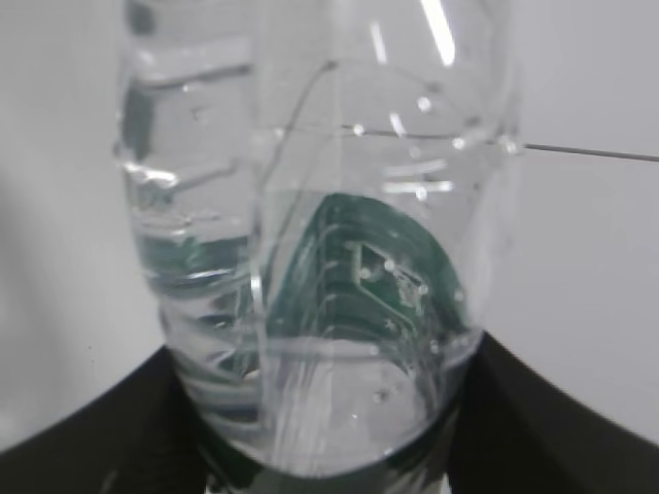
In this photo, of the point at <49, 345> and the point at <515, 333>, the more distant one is the point at <515, 333>.
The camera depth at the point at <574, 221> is 278 mm.
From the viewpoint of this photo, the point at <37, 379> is 203 mm away.
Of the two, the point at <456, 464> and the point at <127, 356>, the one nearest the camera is the point at <456, 464>.
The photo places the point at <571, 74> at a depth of 257 mm.
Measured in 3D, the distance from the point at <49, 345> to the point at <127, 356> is 77 mm.
